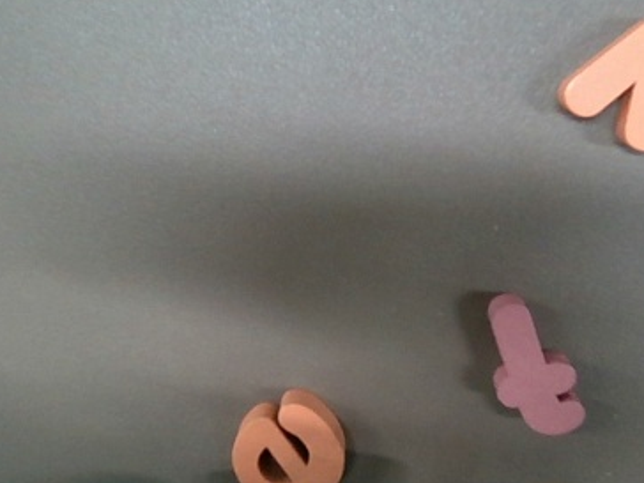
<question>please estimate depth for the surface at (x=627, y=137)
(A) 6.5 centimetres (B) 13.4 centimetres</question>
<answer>(B)</answer>
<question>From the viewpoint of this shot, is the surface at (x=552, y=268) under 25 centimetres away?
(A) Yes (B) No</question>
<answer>(A)</answer>
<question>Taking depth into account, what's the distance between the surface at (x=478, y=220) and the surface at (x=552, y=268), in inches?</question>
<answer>0.8 inches</answer>
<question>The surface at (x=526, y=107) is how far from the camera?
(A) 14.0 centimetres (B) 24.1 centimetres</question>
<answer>(A)</answer>
